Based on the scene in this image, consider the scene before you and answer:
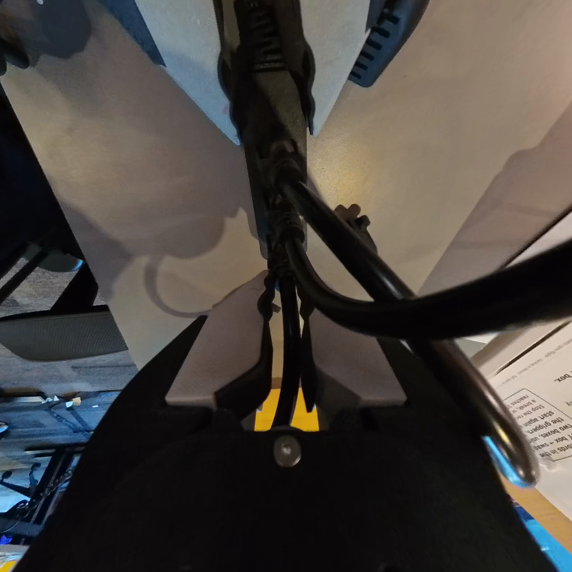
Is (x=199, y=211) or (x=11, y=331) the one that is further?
(x=11, y=331)

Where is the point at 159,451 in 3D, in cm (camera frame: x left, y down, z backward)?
(2.8, 3.6, -5.3)

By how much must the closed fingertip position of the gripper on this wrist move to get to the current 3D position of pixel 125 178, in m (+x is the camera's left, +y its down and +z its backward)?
(0.112, -0.061, -0.015)

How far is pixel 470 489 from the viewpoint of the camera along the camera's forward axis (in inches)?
1.87

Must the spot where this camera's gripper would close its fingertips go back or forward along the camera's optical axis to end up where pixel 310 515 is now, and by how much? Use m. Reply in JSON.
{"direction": "back", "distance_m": 0.111}

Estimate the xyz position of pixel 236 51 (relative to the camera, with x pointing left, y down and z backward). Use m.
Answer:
(0.025, -0.117, -0.119)

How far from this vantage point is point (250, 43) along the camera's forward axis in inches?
4.38

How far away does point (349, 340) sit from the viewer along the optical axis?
0.08 metres

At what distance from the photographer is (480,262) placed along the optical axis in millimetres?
262

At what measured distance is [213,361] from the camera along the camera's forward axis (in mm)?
74

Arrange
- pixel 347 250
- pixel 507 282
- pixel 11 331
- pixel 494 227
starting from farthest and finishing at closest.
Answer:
pixel 11 331
pixel 494 227
pixel 347 250
pixel 507 282

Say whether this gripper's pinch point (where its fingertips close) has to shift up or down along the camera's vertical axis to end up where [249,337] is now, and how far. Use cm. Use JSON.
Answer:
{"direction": "down", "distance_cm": 3.2}

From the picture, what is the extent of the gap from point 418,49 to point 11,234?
0.39 m

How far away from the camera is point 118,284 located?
22.6cm

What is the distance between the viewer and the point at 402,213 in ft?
0.69

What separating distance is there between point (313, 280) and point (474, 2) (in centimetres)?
18.8

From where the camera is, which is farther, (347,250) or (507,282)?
(347,250)

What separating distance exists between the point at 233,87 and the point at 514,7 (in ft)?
0.54

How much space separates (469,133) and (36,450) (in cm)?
360.1

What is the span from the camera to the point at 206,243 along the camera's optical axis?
20.9 centimetres

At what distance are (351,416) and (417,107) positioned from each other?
19.6 centimetres

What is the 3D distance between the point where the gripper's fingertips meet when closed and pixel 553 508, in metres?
0.37

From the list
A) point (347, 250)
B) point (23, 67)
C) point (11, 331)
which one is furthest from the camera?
point (11, 331)

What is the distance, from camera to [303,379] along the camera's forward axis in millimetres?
79

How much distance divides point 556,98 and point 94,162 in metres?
0.32

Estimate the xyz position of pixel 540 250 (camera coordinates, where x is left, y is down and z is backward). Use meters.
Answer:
(-0.271, -0.038, -0.255)

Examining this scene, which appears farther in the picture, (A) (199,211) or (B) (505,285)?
(A) (199,211)
